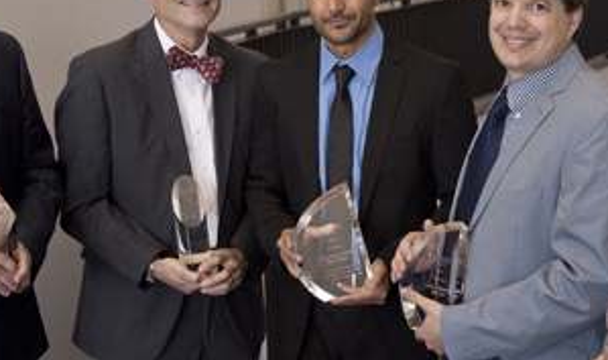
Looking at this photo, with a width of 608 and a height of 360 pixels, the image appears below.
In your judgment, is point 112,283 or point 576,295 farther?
point 112,283

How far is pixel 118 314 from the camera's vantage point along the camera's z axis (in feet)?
8.74

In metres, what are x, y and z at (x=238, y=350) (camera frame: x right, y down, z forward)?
(-0.18, 0.48, 2.76)

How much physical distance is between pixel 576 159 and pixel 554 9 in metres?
0.32

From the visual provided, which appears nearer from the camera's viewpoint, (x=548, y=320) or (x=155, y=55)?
(x=548, y=320)

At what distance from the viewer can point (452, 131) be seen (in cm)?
243

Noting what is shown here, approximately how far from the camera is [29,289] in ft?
8.90

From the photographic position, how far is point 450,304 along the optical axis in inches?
84.8

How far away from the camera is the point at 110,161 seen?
2.63 meters

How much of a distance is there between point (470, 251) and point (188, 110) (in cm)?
96

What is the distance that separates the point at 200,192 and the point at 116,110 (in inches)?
14.3

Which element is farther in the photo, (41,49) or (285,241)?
(41,49)

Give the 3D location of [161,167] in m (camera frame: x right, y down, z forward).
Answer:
(-0.38, -0.03, 2.61)

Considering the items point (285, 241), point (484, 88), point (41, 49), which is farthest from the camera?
point (484, 88)

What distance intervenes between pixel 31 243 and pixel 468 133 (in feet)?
3.83

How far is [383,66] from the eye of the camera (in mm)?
2459

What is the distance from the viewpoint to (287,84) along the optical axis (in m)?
2.55

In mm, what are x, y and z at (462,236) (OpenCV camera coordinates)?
(340, 122, 2088)

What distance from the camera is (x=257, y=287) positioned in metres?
2.91

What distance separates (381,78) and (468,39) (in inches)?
276

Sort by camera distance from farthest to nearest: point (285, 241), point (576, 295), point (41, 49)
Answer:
1. point (41, 49)
2. point (285, 241)
3. point (576, 295)

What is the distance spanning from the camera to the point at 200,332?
8.82ft

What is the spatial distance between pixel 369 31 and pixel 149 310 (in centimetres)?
95
